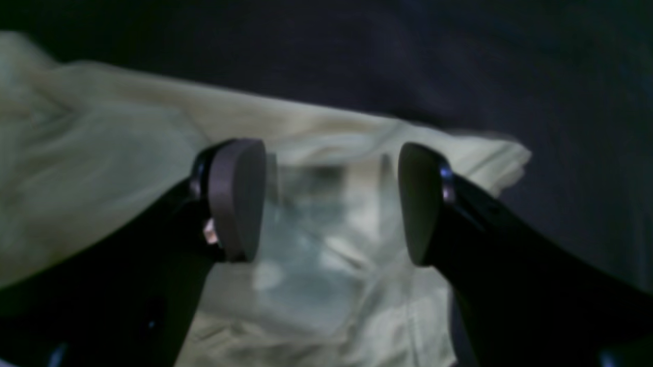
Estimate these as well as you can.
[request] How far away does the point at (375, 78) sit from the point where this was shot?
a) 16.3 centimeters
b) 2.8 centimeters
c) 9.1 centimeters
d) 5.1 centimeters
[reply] a) 16.3 centimeters
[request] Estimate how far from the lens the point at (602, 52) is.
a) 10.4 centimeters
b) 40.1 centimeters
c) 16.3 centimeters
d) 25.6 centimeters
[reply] c) 16.3 centimeters
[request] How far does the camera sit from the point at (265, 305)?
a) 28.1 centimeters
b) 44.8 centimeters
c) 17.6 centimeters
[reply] c) 17.6 centimeters
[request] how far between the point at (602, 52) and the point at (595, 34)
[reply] 1.1 centimeters
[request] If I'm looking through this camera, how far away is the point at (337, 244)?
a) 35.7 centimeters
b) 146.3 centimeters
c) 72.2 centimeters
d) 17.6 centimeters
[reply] d) 17.6 centimeters
